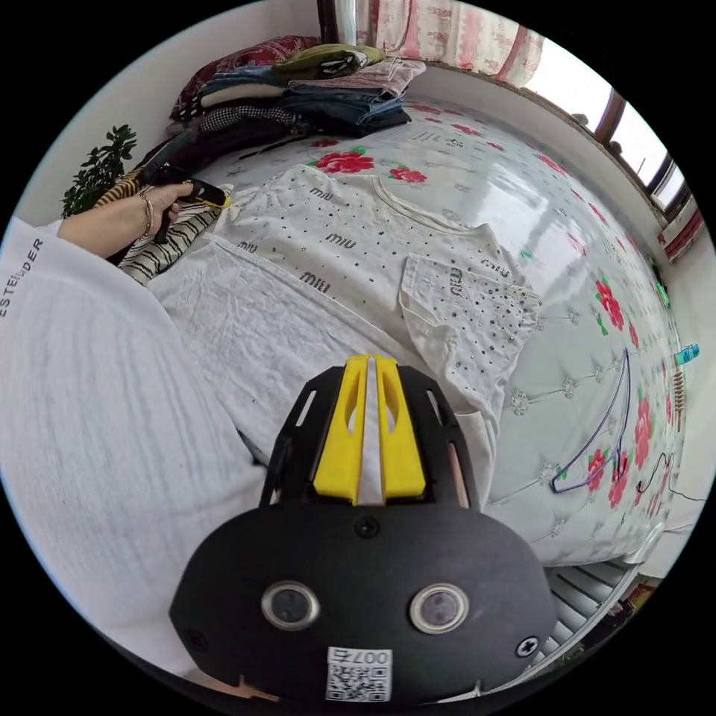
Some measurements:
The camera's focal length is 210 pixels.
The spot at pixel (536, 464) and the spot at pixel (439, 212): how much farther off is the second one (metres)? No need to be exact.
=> 0.13
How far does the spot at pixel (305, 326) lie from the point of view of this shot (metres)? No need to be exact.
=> 0.31
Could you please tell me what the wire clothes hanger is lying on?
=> The floral-patterned covering
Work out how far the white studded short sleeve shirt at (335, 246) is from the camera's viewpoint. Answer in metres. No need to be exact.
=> 0.35
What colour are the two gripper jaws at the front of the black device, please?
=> Yellow
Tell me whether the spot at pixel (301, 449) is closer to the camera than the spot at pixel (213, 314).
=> Yes
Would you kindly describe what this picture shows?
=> A fisheye view shows a black gripper with yellow jaws over a white studded shirt being handled on a floral-covered surface, with a pile of folded clothes behind it and a person's hand holding another tool on the left.
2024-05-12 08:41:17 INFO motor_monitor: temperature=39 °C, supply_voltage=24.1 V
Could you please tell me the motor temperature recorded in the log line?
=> 39 °C
